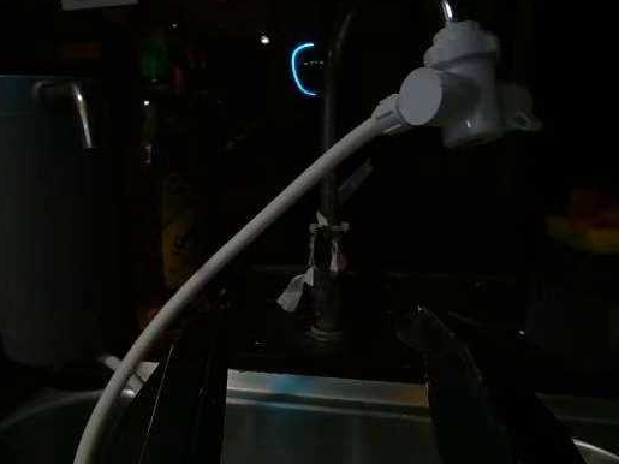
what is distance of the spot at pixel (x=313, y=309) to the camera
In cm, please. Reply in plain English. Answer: 44.6 cm from the camera.
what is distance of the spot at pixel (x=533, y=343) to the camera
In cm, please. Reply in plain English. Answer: 43.6 cm from the camera.
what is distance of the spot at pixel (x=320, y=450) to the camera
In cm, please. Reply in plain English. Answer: 40.3 cm from the camera.
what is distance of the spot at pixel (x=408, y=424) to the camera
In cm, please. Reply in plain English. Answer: 39.8 cm from the camera.
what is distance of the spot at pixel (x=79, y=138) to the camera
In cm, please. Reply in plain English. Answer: 37.6 cm from the camera.
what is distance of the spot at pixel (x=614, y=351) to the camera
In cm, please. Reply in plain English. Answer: 39.5 cm from the camera.
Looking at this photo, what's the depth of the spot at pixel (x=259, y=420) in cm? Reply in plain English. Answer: Close to 41.7 cm.
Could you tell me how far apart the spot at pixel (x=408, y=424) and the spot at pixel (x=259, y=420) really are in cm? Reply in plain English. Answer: I get 12.6 cm.
